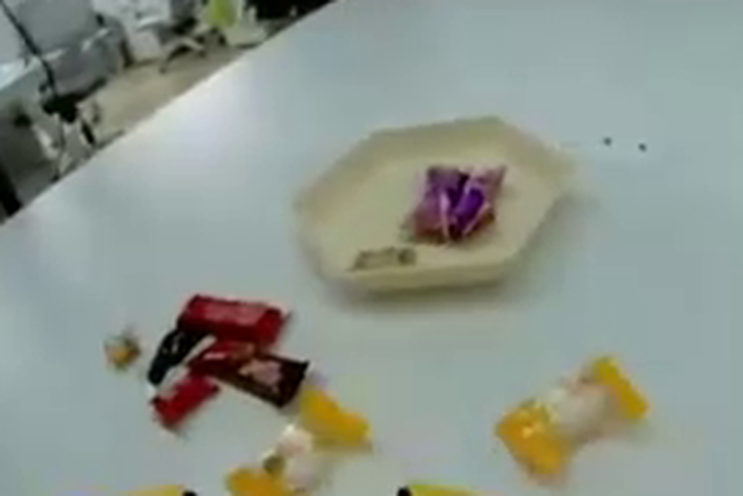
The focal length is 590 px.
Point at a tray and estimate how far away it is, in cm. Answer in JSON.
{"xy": [353, 209], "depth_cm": 48.2}
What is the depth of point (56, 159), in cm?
271.4
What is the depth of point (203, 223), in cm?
56.0
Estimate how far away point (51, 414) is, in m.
0.390
